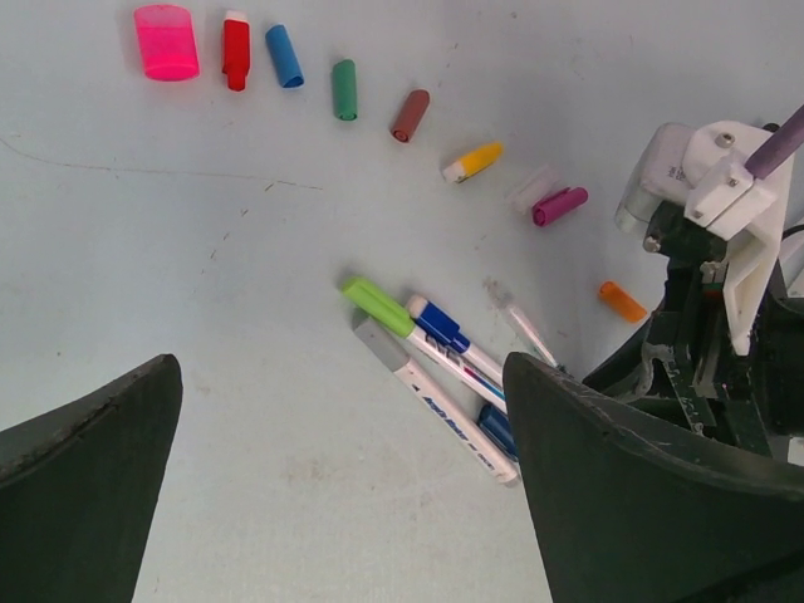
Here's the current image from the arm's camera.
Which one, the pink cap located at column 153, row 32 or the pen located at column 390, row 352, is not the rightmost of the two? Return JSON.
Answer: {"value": "the pink cap"}
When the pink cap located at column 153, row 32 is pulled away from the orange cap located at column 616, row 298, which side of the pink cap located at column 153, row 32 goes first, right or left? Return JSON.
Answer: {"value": "left"}
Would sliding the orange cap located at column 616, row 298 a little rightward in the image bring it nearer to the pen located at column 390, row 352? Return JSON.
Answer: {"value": "no"}
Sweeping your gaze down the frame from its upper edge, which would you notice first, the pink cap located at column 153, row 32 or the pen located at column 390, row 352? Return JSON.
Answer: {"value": "the pink cap"}
